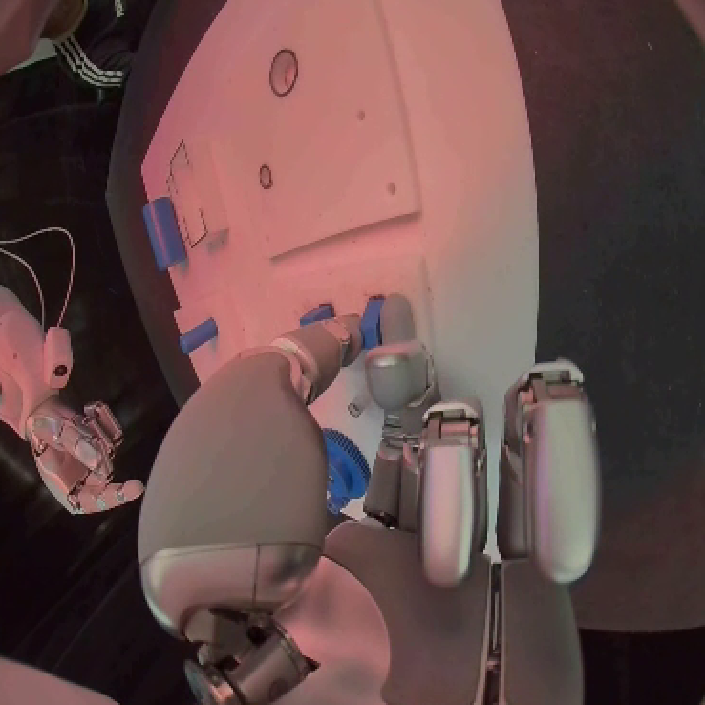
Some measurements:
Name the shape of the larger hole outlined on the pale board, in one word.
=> Round
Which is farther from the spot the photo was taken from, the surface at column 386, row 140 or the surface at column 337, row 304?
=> the surface at column 337, row 304
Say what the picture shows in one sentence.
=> A robotic hand is handling a small blue part at a pale board with holes, while another robotic hand is visible off to the left.
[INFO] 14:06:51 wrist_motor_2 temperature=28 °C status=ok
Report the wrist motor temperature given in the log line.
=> 28 °C
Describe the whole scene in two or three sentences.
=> A grey robotic hand reaches over a pale board on a light table, with its thumb and a finger around a small blue piece. Other blue parts, including a toothed gear, are on or near the board. A second robotic hand is visible at the left against a dark background, and the scene has a pinkish tint.
